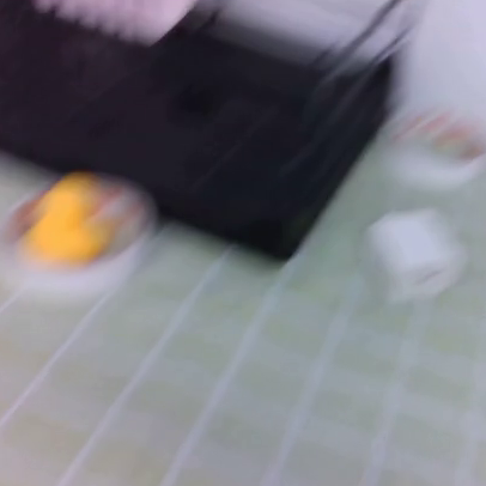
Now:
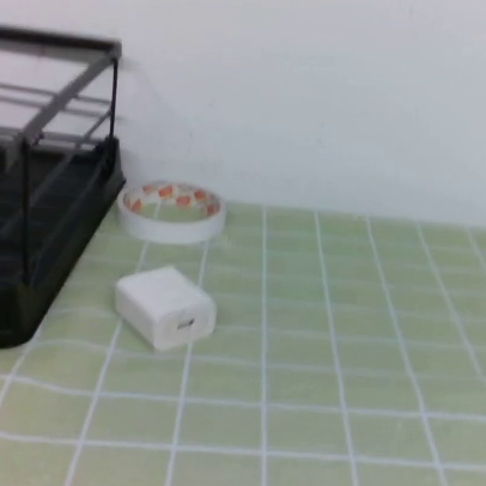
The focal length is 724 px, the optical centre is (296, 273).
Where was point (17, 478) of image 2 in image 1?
[264, 394]
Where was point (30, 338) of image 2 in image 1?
[286, 262]
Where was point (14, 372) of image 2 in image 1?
[270, 297]
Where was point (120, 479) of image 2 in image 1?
[346, 418]
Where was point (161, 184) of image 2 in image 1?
[425, 117]
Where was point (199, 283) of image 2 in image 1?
[445, 234]
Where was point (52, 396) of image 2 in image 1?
[299, 324]
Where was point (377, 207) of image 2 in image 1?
out of view
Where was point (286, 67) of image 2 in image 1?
out of view
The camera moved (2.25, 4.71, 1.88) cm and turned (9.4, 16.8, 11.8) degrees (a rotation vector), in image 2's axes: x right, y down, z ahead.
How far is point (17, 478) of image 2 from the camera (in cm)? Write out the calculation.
Same point in image 1: (264, 394)
Lens distortion: small
Corrected for the turn = (264, 394) rotated by (-9.4, -16.8, -11.8) degrees = (79, 559)
Shift in y = 559 − 478 = 81 px
Pixels from centre = 559 − 273 = 286 px
Depth = (focal length × move down − pixels from centre × move ahead) ÷ shift = (724 × 4.71 − 286 × 1.88) ÷ 81 = (3410.04 − 537.68) ÷ 81 = 2872.36 ÷ 81 = 35.5 cm
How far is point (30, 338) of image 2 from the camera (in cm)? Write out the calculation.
Same point in image 1: (286, 262)
Lens distortion: small
Corrected for the turn = (286, 262) rotated by (-9.4, -16.8, -11.8) degrees = (77, 409)
Shift in y = 409 − 338 = 71 px
Pixels from centre = 409 − 273 = 136 px
Depth = (focal length × move down − pixels from centre × move ahead) ÷ shift = (724 × 4.71 − 136 × 1.88) ÷ 71 = (3410.04 − 255.68) ÷ 71 = 3154.36 ÷ 71 = 44.4 cm
